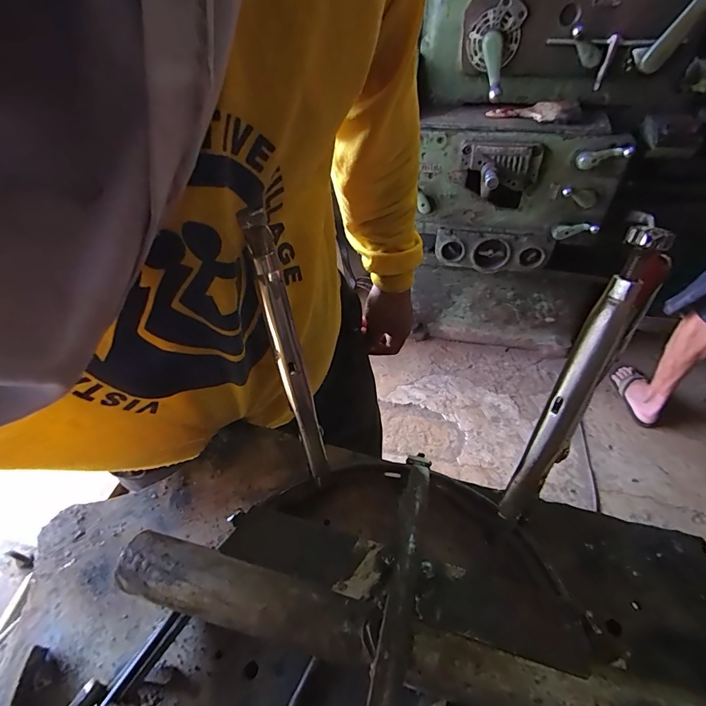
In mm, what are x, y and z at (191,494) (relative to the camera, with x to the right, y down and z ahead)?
(-117, 102, 285)

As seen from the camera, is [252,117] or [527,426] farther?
[527,426]

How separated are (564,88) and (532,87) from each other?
0.08 m

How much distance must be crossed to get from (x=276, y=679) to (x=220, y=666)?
34 mm

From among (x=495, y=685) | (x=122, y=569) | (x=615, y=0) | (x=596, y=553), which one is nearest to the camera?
(x=495, y=685)

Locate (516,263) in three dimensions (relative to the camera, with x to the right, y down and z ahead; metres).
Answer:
(0.511, -0.278, 1.223)

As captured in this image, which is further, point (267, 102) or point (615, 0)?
point (615, 0)

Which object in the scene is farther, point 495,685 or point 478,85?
point 478,85

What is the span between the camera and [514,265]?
4.039 feet

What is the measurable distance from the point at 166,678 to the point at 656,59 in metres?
1.32

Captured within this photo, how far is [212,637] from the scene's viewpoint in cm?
23.0

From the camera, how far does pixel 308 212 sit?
0.853 ft

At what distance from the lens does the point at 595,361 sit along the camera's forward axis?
182mm

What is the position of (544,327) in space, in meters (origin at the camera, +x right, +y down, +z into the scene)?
(0.725, -0.098, 1.481)

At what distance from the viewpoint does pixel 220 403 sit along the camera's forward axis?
274 millimetres

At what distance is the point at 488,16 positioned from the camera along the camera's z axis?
931 millimetres

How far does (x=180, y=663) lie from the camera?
22.2 cm

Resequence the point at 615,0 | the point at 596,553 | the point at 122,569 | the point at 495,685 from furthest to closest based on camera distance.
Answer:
1. the point at 615,0
2. the point at 596,553
3. the point at 122,569
4. the point at 495,685

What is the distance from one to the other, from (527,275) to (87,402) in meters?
1.39

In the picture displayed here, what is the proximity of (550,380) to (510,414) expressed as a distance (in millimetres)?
240

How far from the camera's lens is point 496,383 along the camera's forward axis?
1.41 metres

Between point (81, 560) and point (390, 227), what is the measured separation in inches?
15.59

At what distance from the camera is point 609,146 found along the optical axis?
3.130 ft
